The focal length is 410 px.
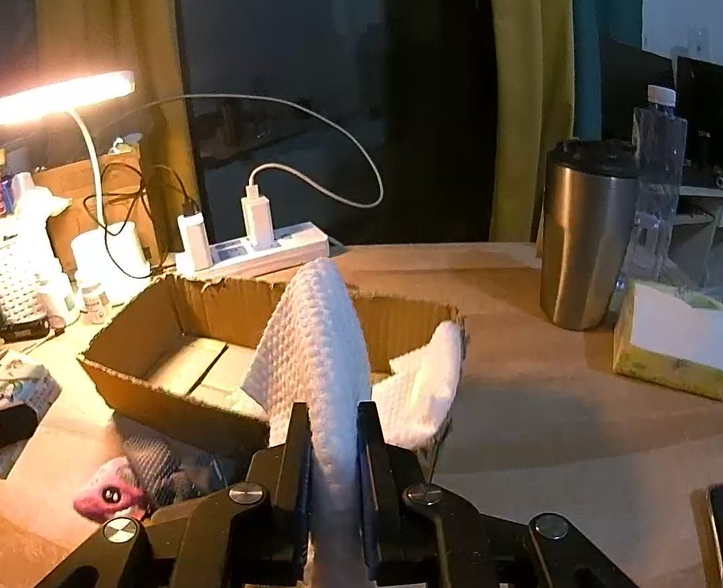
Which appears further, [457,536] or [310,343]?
[310,343]

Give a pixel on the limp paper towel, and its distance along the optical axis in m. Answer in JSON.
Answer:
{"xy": [317, 337], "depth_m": 0.122}

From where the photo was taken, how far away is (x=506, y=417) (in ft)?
0.904

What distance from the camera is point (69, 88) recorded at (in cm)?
26.1

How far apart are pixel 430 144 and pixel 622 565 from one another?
34.11 inches

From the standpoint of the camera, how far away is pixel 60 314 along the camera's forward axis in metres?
0.386

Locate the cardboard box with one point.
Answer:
(150, 384)

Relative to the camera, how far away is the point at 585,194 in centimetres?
29.1

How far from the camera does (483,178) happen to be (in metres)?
0.948

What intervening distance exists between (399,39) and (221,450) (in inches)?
33.22

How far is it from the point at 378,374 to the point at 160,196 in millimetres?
438

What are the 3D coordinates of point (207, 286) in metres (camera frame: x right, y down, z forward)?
(-0.130, -0.007, 0.334)

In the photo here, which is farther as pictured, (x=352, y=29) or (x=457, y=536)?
(x=352, y=29)

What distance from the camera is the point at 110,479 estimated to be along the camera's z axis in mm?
193

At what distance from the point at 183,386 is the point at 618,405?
1.152 ft

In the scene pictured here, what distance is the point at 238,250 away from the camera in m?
0.489

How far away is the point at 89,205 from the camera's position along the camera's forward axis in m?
0.456

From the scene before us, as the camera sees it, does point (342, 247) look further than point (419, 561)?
Yes

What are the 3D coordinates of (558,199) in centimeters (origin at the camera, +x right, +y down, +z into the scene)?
(16.9, -8.0, 31.7)
